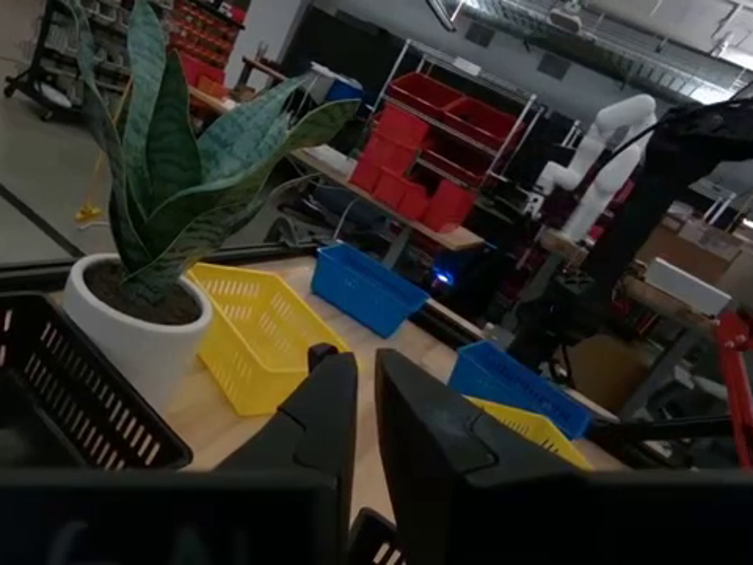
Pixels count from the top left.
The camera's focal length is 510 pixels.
### Planning a pinch grasp: is the blue basket at 355,281 narrower than the 62 mm finger gap?
Options: No | Yes
No

### Could you estimate how far the blue basket at 355,281 is from the camera?
Options: 678 mm | 1144 mm | 1931 mm
678 mm

### What's the z-distance of the yellow basket at 267,327 from the camera?
Options: 889 mm | 518 mm | 1527 mm | 302 mm
518 mm

### Camera-to-white pot range?
Options: 167 mm | 300 mm
300 mm

